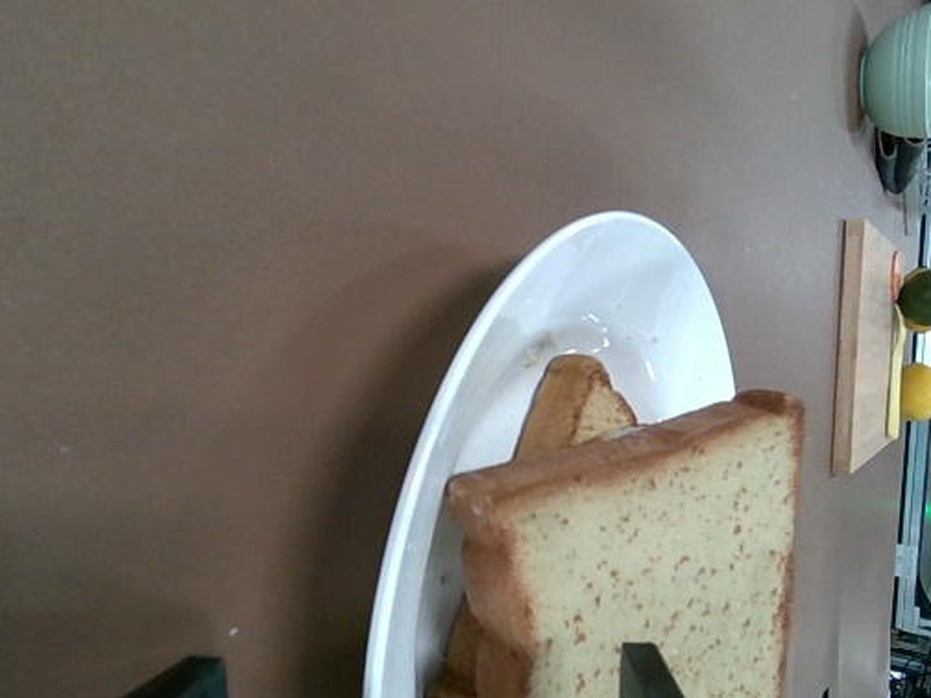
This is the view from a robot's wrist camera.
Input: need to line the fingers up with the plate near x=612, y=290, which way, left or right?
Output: Right, that's it.
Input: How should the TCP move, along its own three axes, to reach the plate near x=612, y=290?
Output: Shift 55 mm to the right, 88 mm up and 66 mm forward.
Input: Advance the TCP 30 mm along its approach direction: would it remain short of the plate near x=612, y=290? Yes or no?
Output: Yes
